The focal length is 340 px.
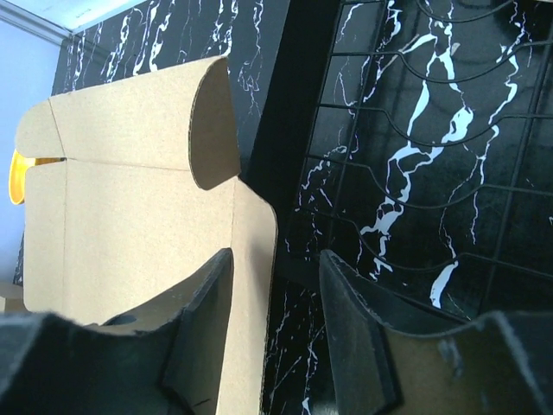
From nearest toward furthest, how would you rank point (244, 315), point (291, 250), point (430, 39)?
point (244, 315), point (430, 39), point (291, 250)

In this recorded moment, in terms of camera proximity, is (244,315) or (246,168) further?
(246,168)

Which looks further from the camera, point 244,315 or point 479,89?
point 479,89

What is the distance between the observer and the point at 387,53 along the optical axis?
23.2cm

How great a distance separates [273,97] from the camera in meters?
0.20

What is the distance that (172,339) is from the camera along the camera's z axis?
0.06 metres

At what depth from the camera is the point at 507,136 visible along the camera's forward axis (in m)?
0.18

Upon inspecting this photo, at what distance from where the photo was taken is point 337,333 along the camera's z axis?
0.305 ft

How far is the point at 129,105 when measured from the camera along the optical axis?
0.22 metres

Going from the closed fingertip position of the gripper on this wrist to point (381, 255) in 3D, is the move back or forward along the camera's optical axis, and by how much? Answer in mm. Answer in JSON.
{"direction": "forward", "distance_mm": 68}

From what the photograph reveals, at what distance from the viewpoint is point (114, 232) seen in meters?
0.27

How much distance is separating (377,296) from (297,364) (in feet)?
0.59

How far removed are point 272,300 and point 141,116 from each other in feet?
0.53

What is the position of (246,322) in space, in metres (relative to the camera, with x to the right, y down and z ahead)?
(-0.017, 0.056, 0.171)

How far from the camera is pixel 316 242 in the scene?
24.8cm

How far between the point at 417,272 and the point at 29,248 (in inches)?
15.32

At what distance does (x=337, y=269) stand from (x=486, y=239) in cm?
11.7

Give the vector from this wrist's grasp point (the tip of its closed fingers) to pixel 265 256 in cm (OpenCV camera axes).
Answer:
(-0.5, 0.2, 1.2)

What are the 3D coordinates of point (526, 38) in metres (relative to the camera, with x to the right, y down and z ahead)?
(0.135, -0.094, 0.183)

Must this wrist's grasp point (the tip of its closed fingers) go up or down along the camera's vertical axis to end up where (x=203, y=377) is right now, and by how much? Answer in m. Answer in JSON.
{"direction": "down", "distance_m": 0.021}

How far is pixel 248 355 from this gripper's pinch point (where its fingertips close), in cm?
5.8

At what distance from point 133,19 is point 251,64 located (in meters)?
0.28

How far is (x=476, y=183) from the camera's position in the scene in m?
0.19

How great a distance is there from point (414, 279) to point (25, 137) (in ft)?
1.25

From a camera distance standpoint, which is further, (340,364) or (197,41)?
(197,41)

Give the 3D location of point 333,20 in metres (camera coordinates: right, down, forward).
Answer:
(0.035, -0.127, 0.223)

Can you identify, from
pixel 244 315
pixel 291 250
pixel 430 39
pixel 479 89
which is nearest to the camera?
pixel 244 315
